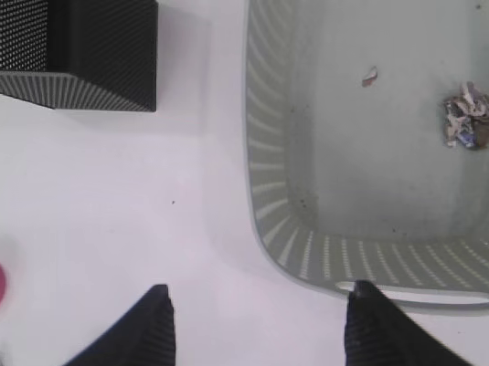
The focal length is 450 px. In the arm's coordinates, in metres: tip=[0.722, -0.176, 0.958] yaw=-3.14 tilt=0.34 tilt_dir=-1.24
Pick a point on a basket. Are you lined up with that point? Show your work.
Basket: pixel (270, 228)
Spot straight below the gripper: (275, 235)
Gap right in the image: about -0.003 m
Gap up in the image: about 0.002 m
Image right, in the arm's axes = (cos(yaw), sin(yaw)) = (cos(-3.14), sin(-3.14)) = (-1.000, -0.002)
Image up, in the arm's axes = (-sin(yaw), cos(yaw)) = (0.002, -1.000)
Move = gap right * image right + gap up * image up = -0.003 * (-1.000, -0.002) + 0.002 * (0.002, -1.000) = (0.003, -0.002) m
New position = tip + move = (0.722, -0.176) + (0.003, -0.002) = (0.725, -0.178) m
Distance to move = sqrt(0.003^2 + (-0.002)^2) = 0.004 m
Lined up (within 0.02 m)? 0.004 < 0.02, so yes
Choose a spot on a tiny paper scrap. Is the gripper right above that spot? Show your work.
Tiny paper scrap: pixel (370, 77)
Spot straight below the gripper: (275, 235)
Gap right in the image: about 0.053 m
Gap up in the image: about 0.085 m
Image right, in the arm's axes = (cos(yaw), sin(yaw)) = (cos(-3.14), sin(-3.14)) = (-1.000, -0.002)
Image up, in the arm's axes = (-sin(yaw), cos(yaw)) = (0.002, -1.000)
Move = gap right * image right + gap up * image up = 0.053 * (-1.000, -0.002) + 0.085 * (0.002, -1.000) = (-0.053, -0.085) m
New position = tip + move = (0.722, -0.176) + (-0.053, -0.085) = (0.669, -0.261) m
Distance to move = sqrt((-0.053)^2 + (-0.085)^2) = 0.100 m
Lined up (within 0.02 m)? 0.100 >= 0.02, so no
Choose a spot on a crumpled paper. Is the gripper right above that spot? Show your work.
Crumpled paper: pixel (469, 118)
Spot straight below the gripper: (275, 235)
Gap right in the image: about 0.105 m
Gap up in the image: about 0.058 m
Image right, in the arm's axes = (cos(yaw), sin(yaw)) = (cos(-3.14), sin(-3.14)) = (-1.000, -0.002)
Image up, in the arm's axes = (-sin(yaw), cos(yaw)) = (0.002, -1.000)
Move = gap right * image right + gap up * image up = 0.105 * (-1.000, -0.002) + 0.058 * (0.002, -1.000) = (-0.105, -0.058) m
New position = tip + move = (0.722, -0.176) + (-0.105, -0.058) = (0.617, -0.234) m
Distance to move = sqrt((-0.105)^2 + (-0.058)^2) = 0.120 m
Lined up (within 0.02 m)? 0.120 >= 0.02, so no
